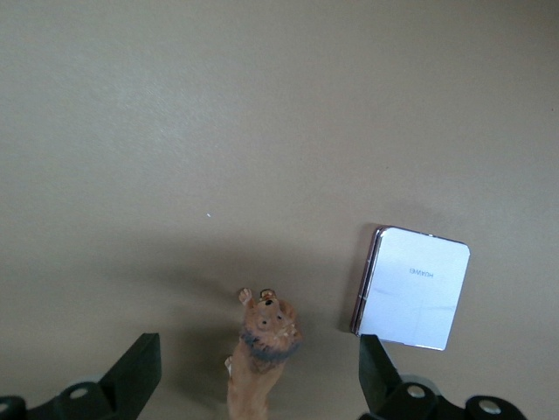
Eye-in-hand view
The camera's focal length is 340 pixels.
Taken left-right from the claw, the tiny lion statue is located 0.5 centimetres to the right.
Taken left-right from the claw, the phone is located 10.8 centimetres to the right.
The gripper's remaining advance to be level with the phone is 8.6 centimetres.
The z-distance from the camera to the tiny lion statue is 17.4 centimetres.
